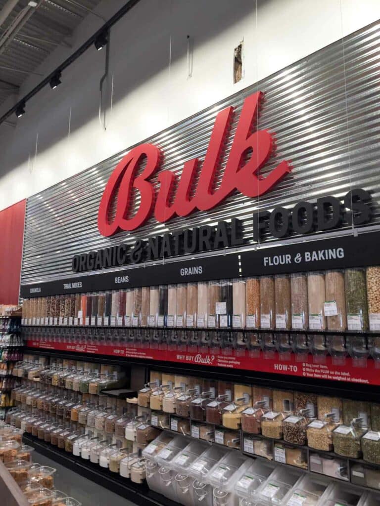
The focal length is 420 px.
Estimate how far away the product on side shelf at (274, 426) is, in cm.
251.6
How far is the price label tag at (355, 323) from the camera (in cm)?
221.1
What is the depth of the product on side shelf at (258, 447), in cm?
262.7
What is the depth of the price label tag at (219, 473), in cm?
271.5
